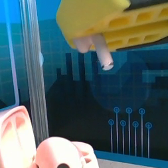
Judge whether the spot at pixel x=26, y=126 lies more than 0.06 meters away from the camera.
yep

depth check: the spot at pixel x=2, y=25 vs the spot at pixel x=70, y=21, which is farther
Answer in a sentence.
The spot at pixel x=2, y=25 is the farther one.

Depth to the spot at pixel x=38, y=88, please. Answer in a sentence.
The camera is 0.847 meters from the spot at pixel x=38, y=88.

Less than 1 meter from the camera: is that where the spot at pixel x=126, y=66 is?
yep

